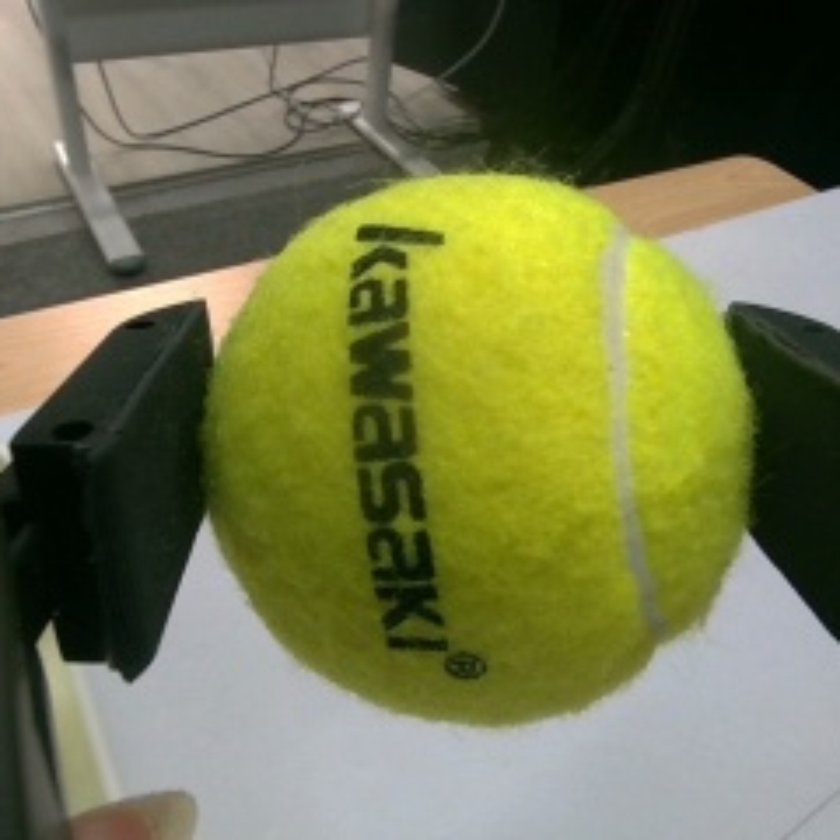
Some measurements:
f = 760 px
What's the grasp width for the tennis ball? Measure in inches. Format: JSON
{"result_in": 2.1}
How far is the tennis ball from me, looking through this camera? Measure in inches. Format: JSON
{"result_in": 2.5}
